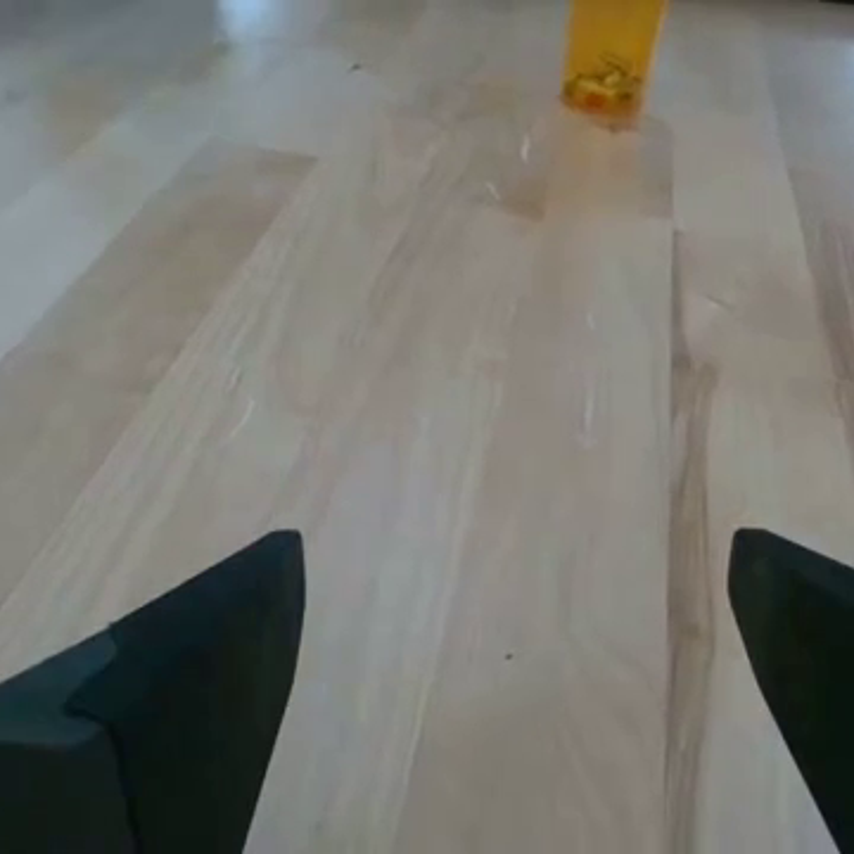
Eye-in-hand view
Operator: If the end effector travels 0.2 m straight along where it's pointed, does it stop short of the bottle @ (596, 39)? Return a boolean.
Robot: true
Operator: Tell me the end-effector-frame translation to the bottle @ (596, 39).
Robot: 0.051 m to the right; 0.103 m up; 0.270 m forward
